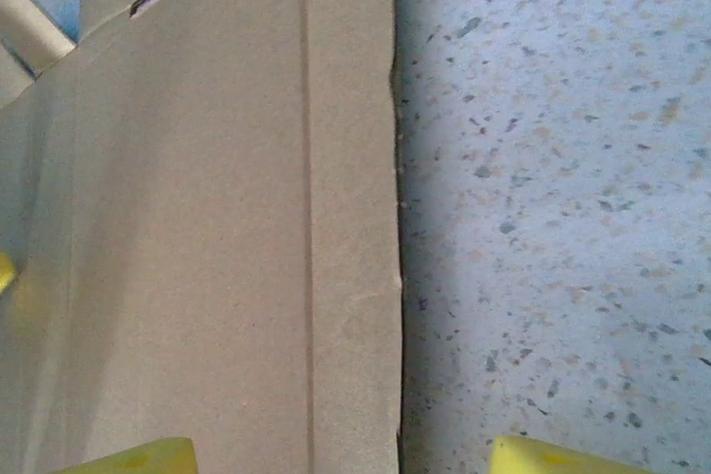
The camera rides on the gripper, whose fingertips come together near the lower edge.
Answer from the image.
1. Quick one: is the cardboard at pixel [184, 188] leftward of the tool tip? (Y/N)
Y
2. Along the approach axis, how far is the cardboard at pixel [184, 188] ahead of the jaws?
0.131 meters more.
